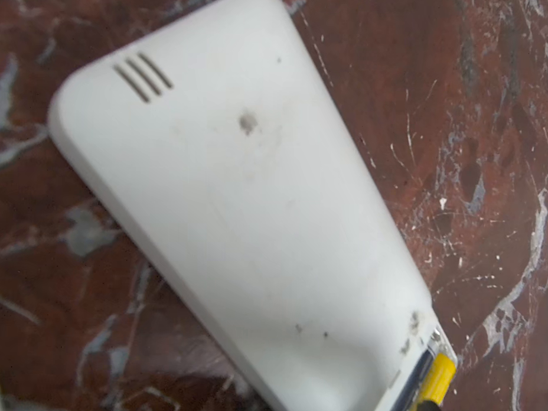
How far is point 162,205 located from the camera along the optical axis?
74 mm

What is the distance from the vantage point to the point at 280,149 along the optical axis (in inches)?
3.25

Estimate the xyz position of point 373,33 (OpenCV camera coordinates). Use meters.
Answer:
(0.033, -0.053, 0.127)

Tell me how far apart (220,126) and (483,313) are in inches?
5.54

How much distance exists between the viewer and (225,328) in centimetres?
8.2

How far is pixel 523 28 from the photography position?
185 millimetres

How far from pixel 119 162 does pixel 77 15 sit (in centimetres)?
3.4

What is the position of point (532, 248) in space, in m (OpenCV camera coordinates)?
(0.131, 0.021, 0.184)

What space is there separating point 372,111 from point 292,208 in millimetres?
59

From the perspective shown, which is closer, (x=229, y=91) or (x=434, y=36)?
(x=229, y=91)

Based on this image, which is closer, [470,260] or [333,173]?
[333,173]

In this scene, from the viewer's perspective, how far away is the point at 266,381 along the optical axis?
8.7 cm

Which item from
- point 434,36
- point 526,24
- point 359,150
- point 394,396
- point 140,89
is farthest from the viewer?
point 526,24

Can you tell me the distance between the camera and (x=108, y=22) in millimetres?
87

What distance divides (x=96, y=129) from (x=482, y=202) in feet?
0.49

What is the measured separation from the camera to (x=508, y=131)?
174 mm

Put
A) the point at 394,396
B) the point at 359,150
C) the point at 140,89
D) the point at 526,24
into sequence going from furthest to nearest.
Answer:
the point at 526,24 > the point at 359,150 > the point at 394,396 > the point at 140,89

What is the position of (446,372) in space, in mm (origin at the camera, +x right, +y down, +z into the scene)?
(53, 48, 115)

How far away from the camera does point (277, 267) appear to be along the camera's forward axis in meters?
0.08

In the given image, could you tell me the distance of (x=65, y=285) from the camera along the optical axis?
0.08 m

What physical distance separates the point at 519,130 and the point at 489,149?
0.03 m

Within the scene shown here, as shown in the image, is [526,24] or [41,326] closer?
[41,326]

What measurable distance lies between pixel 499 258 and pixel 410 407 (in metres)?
0.09
